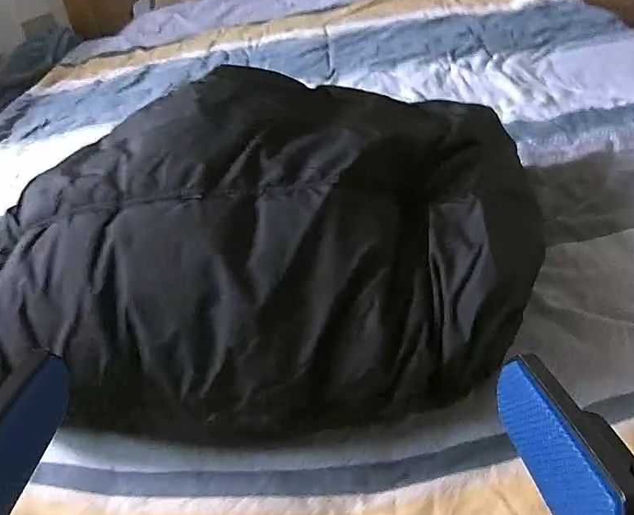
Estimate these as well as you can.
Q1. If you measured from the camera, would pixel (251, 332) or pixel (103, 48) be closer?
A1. pixel (251, 332)

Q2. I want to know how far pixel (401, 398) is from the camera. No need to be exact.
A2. 32 centimetres

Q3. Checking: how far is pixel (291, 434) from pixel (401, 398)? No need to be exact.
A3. 9 centimetres

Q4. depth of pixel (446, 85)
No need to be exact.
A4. 75 centimetres

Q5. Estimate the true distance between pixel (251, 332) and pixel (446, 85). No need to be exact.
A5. 59 centimetres

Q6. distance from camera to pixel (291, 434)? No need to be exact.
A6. 35 centimetres

